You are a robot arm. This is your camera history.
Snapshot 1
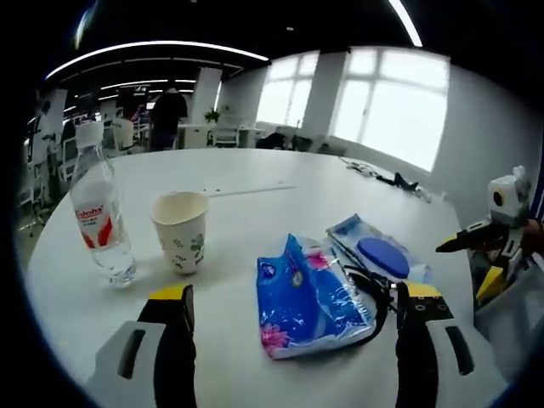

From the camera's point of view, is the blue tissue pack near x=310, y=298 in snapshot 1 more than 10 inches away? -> nope
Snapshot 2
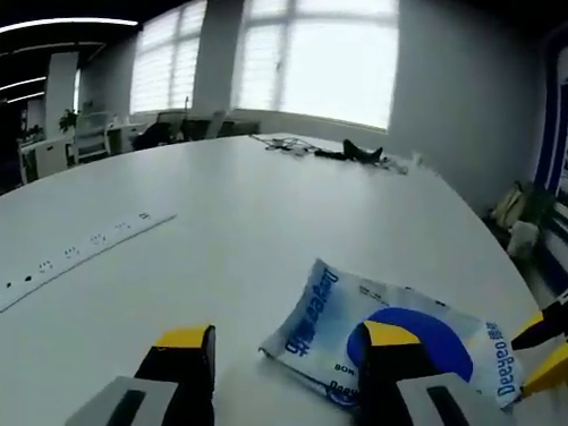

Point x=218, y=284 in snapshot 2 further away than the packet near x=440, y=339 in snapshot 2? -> yep
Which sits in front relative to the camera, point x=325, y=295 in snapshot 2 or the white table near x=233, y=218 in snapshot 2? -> point x=325, y=295 in snapshot 2
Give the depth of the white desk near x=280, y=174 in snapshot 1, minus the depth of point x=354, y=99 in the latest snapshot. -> -54.3 inches
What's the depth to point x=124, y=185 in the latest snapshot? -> 16.7 inches
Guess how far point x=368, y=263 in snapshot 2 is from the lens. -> 10.5 inches
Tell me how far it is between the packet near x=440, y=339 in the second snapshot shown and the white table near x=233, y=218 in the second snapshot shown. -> 11.6 inches
